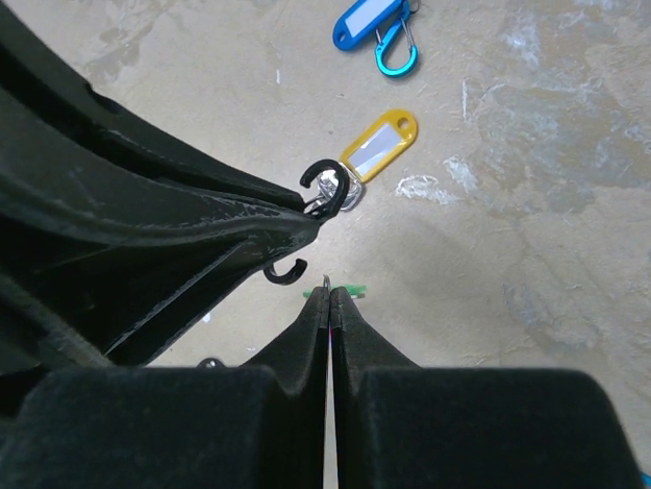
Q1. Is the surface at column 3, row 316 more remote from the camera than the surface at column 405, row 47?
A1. No

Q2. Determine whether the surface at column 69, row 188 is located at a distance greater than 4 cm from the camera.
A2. Yes

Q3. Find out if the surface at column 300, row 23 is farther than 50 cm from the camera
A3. No

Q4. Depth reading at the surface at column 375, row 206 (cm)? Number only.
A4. 22.5

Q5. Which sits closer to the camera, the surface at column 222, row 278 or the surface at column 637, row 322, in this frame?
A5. surface at column 222, row 278

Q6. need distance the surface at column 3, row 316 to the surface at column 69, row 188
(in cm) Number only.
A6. 2.4

